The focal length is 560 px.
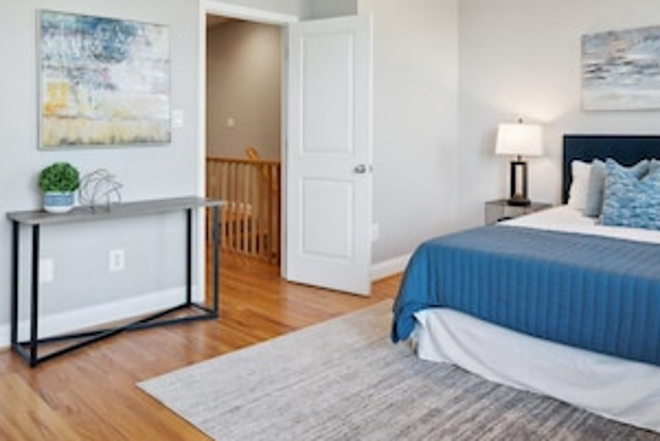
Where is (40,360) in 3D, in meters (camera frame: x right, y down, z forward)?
(-1.53, 0.71, 3.20)

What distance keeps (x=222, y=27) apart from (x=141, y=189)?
447 cm

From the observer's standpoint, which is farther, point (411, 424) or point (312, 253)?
point (312, 253)

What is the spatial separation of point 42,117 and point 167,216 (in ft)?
3.41

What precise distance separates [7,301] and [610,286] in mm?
3184

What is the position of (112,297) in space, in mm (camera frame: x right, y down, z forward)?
(-1387, 459, 3786)

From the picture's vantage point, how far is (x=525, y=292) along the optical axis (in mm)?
2600

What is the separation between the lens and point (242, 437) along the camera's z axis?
7.96 feet

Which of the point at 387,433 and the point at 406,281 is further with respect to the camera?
the point at 406,281

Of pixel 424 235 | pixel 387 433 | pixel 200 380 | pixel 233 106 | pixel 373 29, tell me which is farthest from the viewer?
pixel 233 106

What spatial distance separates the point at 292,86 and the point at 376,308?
1.85 metres

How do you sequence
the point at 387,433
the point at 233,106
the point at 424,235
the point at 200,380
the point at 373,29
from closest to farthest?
the point at 387,433, the point at 200,380, the point at 373,29, the point at 424,235, the point at 233,106

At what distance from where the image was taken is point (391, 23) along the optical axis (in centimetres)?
453

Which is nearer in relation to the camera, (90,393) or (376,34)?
(90,393)

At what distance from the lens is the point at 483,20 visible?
194 inches

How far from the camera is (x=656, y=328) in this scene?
2227 millimetres

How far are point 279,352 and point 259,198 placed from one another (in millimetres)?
2665

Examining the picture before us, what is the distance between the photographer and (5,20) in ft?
10.2

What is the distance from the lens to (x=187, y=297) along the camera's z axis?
13.6ft

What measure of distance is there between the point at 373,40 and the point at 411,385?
2616 mm

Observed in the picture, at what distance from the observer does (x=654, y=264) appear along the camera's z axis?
2.44 metres

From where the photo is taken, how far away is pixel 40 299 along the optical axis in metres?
3.47

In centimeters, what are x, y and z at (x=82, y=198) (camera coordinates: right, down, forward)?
(-151, -16, 352)
